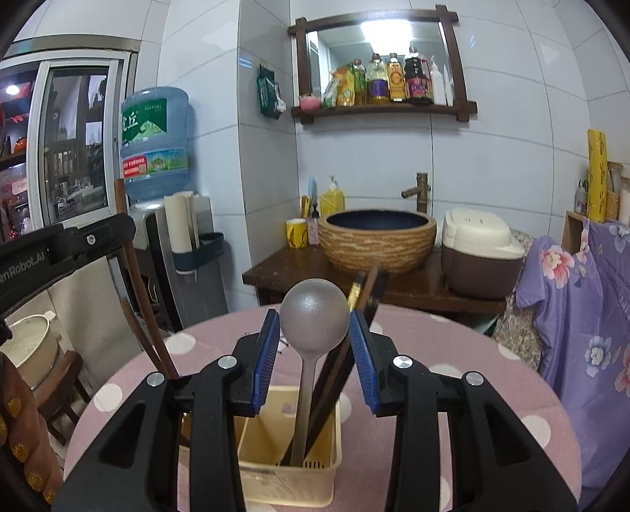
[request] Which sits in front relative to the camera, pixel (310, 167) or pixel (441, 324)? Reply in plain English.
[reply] In the comparison between pixel (310, 167) and pixel (441, 324), the closer to the camera is pixel (441, 324).
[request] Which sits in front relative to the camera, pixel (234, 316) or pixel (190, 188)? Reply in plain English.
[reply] In the comparison between pixel (234, 316) and pixel (190, 188), the closer to the camera is pixel (234, 316).
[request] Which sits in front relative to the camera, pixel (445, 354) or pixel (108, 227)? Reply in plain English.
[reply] In the comparison between pixel (445, 354) and pixel (108, 227), the closer to the camera is pixel (108, 227).
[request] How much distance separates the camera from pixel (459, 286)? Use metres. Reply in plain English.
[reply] Pixel (459, 286) lies at roughly 0.530 m from the camera.
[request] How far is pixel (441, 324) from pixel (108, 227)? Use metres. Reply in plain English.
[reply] As the crow flies, pixel (441, 324) to pixel (108, 227) is 0.544 m.
